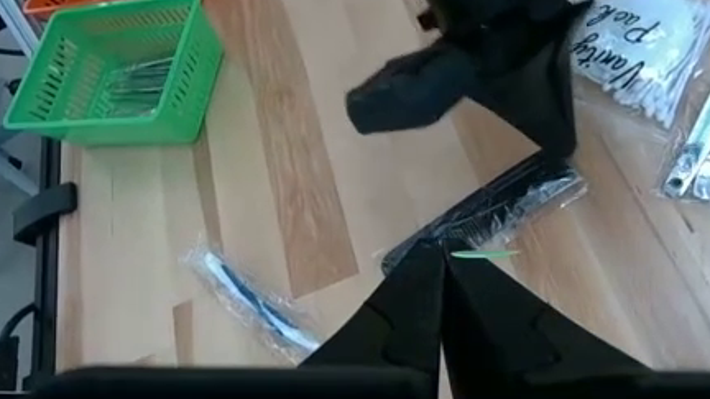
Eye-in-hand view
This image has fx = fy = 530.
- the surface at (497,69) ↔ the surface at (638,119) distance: 12.0 cm.
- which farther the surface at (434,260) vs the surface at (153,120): The surface at (153,120).
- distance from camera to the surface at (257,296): 35.2 cm.
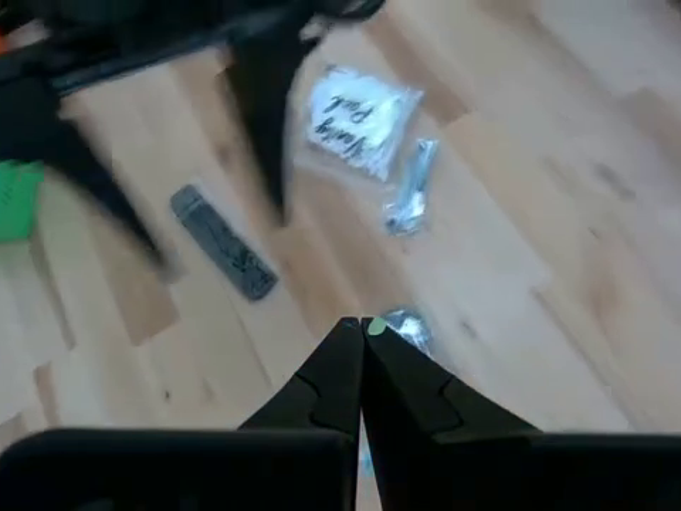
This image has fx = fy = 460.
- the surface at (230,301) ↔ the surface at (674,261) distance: 32.8 cm.
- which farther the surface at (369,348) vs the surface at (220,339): The surface at (220,339).
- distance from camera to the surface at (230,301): 36.7 cm.
